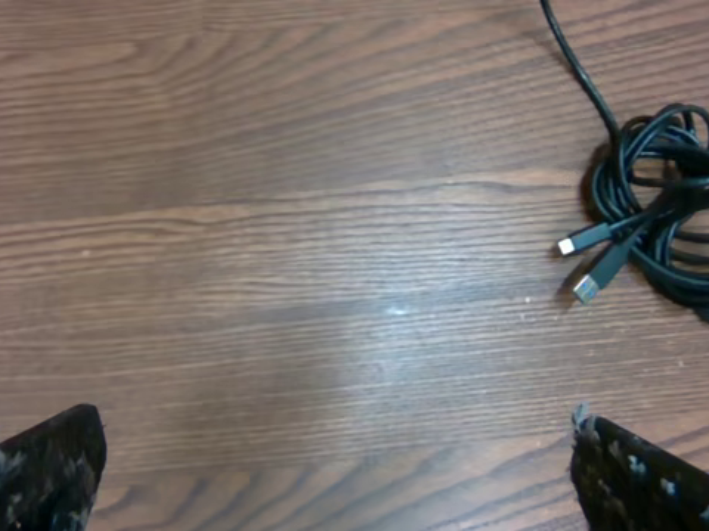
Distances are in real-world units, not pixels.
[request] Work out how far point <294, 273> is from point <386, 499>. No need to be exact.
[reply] roughly 6 in
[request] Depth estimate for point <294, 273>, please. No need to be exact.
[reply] roughly 12 in
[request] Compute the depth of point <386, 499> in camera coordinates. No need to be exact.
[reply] roughly 11 in
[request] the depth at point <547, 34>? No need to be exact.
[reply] roughly 13 in
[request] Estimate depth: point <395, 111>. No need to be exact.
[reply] roughly 13 in
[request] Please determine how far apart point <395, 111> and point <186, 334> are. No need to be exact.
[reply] roughly 8 in
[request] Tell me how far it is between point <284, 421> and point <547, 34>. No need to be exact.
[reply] roughly 12 in
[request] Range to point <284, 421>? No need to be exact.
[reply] roughly 11 in
